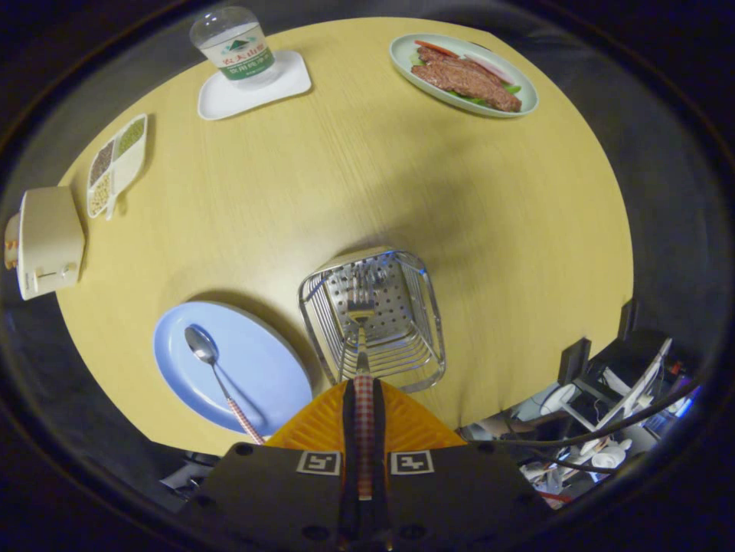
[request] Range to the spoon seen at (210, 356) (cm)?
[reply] 23.6
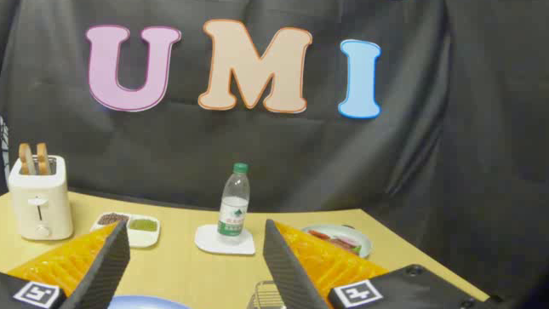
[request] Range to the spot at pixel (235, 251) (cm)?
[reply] 61.3
